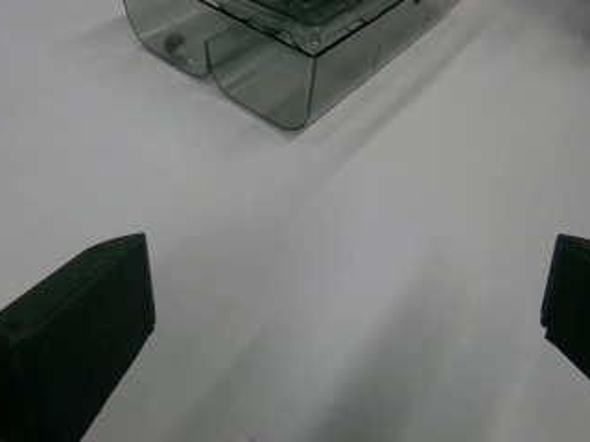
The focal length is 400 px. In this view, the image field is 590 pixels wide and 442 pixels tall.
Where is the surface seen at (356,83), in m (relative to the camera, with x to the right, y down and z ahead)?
(0.034, -0.074, 0.215)

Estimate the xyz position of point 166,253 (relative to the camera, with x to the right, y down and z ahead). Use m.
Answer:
(-0.049, 0.012, 0.154)

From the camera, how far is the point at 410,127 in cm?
20.8

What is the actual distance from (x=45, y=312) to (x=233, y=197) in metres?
0.114

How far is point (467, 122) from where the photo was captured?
21.4cm

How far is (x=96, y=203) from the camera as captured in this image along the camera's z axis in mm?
165

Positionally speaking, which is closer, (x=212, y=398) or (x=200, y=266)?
(x=212, y=398)

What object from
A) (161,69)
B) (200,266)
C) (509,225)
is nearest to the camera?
(200,266)

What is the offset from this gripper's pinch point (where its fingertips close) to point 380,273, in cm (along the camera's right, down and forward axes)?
(1.9, 1.3, 4.3)

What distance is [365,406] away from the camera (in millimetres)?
128

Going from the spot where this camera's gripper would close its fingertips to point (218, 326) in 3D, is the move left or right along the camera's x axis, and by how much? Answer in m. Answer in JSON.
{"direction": "left", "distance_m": 0.041}

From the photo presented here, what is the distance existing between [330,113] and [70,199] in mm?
127

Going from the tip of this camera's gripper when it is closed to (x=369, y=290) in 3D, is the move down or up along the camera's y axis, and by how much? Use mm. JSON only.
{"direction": "down", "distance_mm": 19}

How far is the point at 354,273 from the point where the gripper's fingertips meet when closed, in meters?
0.045

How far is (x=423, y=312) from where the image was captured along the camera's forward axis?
148mm

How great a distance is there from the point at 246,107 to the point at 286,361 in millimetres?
130

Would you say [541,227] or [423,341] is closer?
[423,341]

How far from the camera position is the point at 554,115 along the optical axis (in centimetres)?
22.6

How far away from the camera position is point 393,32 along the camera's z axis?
202mm

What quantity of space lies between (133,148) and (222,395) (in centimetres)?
11.6

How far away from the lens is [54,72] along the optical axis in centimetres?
21.0

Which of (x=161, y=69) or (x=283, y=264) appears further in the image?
(x=161, y=69)

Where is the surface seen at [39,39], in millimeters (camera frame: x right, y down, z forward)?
(-141, -100, 225)

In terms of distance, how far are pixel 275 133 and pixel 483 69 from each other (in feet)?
0.486

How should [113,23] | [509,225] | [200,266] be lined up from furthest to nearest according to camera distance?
[113,23] → [509,225] → [200,266]

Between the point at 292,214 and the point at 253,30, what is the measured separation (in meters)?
0.078

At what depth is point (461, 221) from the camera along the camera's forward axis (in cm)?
17.4
